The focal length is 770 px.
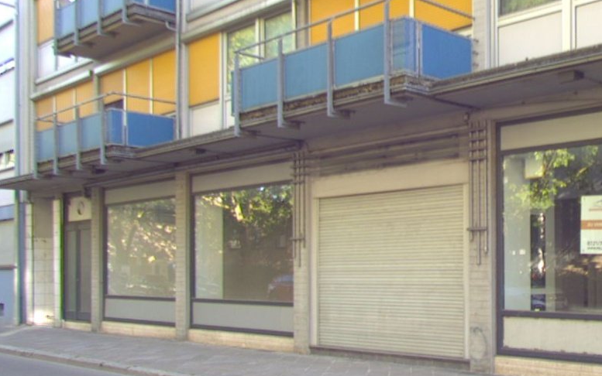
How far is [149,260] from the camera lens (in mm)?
20343

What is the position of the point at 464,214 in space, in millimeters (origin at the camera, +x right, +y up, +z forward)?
(2279, -350, 10630)

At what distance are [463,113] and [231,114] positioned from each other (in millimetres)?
3881

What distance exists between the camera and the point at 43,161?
61.3ft

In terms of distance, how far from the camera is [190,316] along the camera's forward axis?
641 inches

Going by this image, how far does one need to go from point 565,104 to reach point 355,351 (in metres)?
5.15

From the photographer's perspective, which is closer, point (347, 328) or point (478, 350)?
point (478, 350)

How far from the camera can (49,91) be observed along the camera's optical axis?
2214 cm

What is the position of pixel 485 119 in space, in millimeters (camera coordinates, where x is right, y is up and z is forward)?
(2464, 910, 10235)

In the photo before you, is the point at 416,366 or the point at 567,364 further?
the point at 416,366

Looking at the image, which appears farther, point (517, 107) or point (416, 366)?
point (416, 366)

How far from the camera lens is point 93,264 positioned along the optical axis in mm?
19786

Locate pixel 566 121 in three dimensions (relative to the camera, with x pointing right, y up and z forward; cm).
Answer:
(331, 84, 936)

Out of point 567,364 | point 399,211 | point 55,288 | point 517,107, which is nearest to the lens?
point 567,364

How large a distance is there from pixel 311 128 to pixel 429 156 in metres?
2.02

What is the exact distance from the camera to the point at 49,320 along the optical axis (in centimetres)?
2245

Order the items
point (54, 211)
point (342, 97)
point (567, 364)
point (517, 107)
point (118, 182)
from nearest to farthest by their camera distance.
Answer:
point (567, 364) → point (517, 107) → point (342, 97) → point (118, 182) → point (54, 211)

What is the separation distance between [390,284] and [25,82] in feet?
50.6

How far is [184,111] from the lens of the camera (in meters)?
16.8

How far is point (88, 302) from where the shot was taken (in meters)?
20.1

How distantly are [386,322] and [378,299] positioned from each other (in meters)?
0.41

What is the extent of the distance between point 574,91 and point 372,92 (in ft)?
8.52

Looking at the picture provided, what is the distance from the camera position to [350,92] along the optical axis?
10.5 metres
